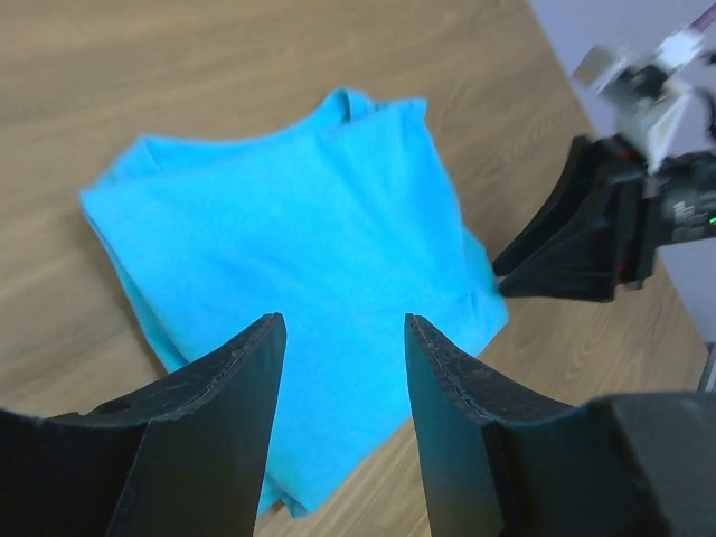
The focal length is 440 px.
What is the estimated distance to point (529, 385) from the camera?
1.294 feet

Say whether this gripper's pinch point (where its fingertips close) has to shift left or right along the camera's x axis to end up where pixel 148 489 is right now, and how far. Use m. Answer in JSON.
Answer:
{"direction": "left", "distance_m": 0.023}

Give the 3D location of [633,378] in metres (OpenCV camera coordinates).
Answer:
(0.316, 0.120, 0.502)

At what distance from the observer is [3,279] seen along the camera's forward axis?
0.202 meters

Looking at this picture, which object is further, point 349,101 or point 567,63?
point 567,63

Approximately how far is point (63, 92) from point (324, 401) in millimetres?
222

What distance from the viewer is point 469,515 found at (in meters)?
0.072

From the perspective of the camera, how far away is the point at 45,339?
0.205 meters

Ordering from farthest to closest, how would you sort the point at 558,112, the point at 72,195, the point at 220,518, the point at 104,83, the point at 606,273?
the point at 558,112 → the point at 606,273 → the point at 104,83 → the point at 72,195 → the point at 220,518

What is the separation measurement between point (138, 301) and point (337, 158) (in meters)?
0.160

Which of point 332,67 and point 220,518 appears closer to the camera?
point 220,518

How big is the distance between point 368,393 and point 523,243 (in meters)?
0.173

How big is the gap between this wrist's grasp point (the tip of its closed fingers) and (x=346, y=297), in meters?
0.132

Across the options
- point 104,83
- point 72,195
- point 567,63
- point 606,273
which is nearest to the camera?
point 72,195

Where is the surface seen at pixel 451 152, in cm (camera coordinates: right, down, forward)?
(8.5, -11.5, 41.1)

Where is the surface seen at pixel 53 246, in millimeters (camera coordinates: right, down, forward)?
(-153, -14, 215)

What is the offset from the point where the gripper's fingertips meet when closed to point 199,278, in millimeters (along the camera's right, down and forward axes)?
(-80, -15, 82)

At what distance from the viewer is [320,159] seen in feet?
0.979

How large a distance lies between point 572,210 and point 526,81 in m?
0.279

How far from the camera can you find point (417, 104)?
0.340 meters

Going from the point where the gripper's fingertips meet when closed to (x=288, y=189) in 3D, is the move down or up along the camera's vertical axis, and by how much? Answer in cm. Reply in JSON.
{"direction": "up", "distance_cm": 7.0}

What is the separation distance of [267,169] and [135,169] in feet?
0.247

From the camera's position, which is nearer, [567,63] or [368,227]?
[368,227]

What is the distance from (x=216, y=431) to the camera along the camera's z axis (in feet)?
0.267

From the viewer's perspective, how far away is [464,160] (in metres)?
0.420

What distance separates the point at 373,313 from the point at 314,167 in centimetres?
10.6

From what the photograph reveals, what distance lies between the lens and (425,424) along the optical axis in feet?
0.339
